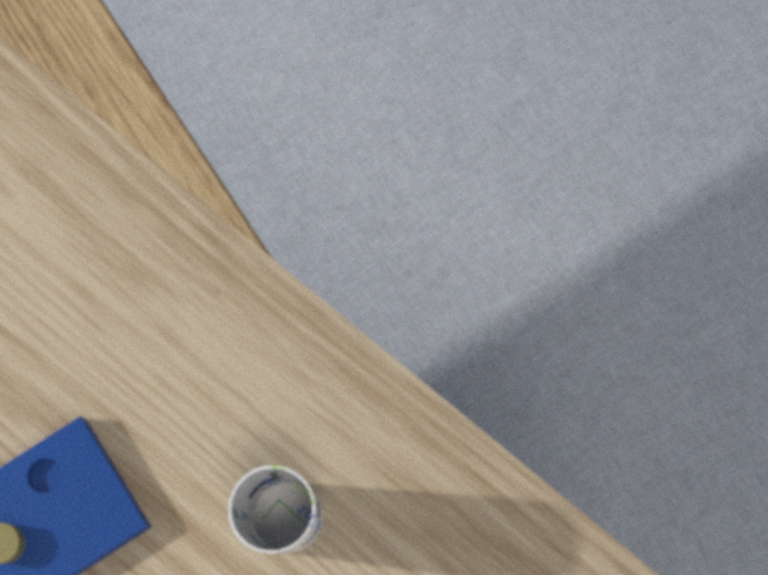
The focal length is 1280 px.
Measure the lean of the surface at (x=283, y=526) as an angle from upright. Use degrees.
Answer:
90
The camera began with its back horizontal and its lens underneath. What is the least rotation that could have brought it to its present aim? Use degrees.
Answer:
14
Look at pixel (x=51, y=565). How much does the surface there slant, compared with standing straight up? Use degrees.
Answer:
90
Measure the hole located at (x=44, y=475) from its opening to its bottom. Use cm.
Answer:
0.5
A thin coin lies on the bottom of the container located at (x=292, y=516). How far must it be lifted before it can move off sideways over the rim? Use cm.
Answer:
6.3
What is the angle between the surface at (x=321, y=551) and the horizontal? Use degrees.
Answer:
0
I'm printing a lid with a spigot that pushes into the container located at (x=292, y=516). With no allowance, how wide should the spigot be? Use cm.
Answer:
3.9
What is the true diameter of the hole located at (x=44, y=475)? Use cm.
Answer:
1.8
